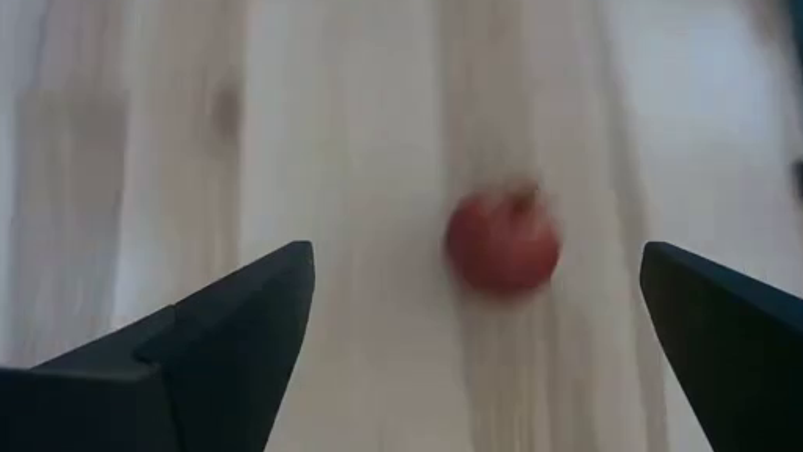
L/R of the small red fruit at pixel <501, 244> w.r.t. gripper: right
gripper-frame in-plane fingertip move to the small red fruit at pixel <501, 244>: 1 centimetre right; 3 centimetres down
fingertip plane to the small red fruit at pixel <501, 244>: 7 centimetres
